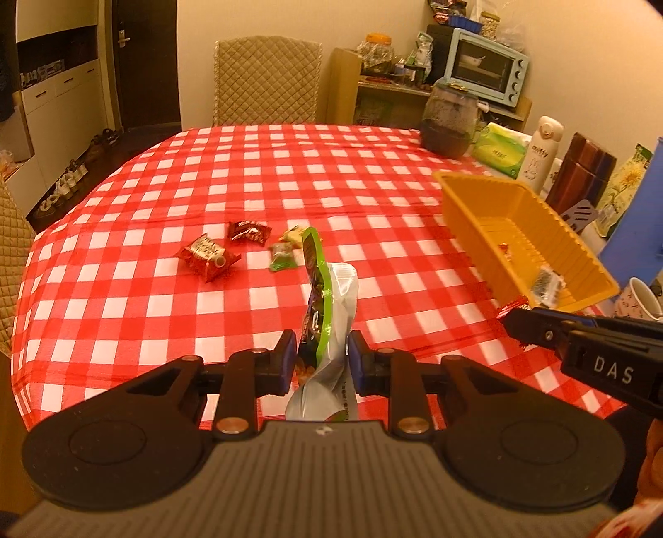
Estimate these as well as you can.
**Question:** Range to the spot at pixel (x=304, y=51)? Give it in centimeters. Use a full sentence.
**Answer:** In this image, the depth of the spot at pixel (x=304, y=51) is roughly 103 cm.

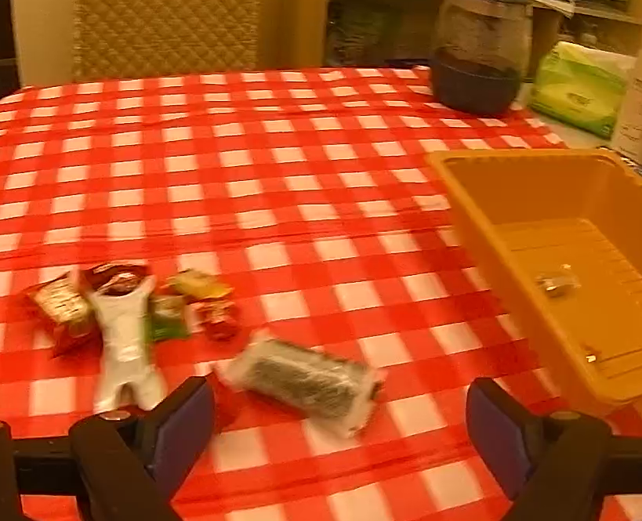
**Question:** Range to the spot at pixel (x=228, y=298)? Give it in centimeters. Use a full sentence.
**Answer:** In this image, the depth of the spot at pixel (x=228, y=298) is roughly 42 cm.

